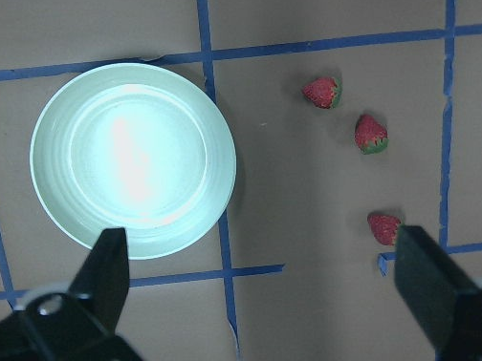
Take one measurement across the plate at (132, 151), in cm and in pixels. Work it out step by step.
Real size ≈ 19.8 cm
Opposite edges: (34, 134), (233, 185)
Size in pixels = √((233 − 34)² + (185 − 134)²) = 205 px
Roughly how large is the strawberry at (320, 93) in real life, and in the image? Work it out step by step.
Real size ≈ 3.7 cm
Opposite edges: (302, 93), (340, 93)
Size in pixels = 340 − 302 = 38 px
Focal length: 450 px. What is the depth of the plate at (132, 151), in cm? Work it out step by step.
Depth = focal length × real size / size in pixels = 450 × 19.8 / 205 = 43.5 cm
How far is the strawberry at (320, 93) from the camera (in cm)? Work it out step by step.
Depth = focal length × real size / size in pixels = 450 × 3.7 / 38 = 43.8 cm
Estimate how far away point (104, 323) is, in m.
0.12
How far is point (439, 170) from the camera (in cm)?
47.2
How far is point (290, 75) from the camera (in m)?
0.44
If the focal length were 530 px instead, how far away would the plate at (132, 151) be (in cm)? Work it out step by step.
Depth = focal length × real size / size in pixels = 530 × 19.8 / 205 = 51.2 cm
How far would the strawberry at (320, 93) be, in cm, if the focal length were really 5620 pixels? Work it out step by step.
Depth = focal length × real size / size in pixels = 5620 × 3.7 / 38 = 547.2 cm
